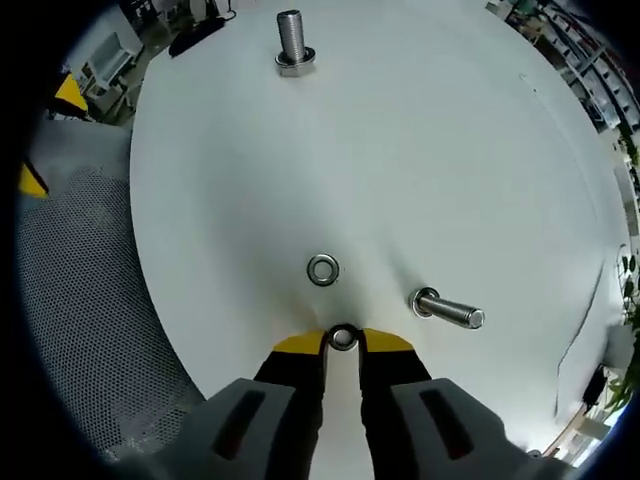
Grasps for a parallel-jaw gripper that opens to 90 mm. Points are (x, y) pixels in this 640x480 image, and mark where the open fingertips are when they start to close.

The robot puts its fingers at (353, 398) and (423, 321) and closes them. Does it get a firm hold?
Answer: No

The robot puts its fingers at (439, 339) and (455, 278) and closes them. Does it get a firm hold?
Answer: Yes

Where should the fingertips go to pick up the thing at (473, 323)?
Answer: [[435, 338], [457, 281]]

